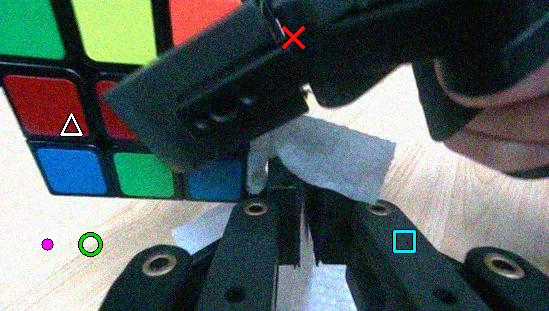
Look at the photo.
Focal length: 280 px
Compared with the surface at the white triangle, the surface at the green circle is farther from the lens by 0.124m.
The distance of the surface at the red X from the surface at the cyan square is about 0.058m.
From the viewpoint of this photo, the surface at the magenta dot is 0.181m away.
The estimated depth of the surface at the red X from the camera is 0.039m.
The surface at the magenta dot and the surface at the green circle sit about 0.028m from each other.
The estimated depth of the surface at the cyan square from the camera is 0.070m.
